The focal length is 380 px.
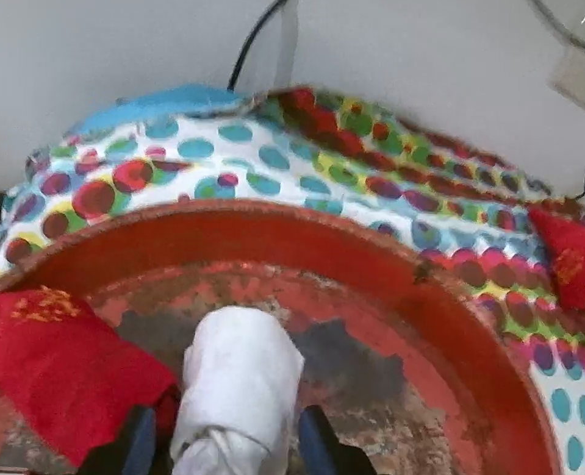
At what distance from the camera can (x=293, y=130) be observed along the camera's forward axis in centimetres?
29.6

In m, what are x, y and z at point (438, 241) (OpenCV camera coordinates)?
(0.103, -0.001, 0.249)

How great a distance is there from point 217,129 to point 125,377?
0.190m

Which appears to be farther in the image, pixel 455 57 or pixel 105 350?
pixel 455 57

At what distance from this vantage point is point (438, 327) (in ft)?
0.626

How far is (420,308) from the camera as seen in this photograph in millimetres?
195

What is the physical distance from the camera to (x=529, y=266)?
265 mm

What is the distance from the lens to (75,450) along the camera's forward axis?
101 millimetres

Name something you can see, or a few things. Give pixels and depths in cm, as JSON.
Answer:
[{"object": "red sock", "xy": [67, 361], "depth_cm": 11.6}, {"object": "round red basin", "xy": [354, 233], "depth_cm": 19.4}, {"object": "rolled white sock", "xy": [232, 416], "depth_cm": 10.4}]

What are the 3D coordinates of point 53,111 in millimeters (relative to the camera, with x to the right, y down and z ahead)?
(-256, -157, 344)

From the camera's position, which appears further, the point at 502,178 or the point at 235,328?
the point at 502,178

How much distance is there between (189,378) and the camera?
119mm

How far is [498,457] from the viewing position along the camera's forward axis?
0.156m

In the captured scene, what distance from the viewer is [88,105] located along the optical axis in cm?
34.1

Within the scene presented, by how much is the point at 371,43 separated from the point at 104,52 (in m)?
0.242

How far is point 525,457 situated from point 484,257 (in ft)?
0.488

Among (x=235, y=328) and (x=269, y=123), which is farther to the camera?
(x=269, y=123)

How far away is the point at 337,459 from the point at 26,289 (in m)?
0.161
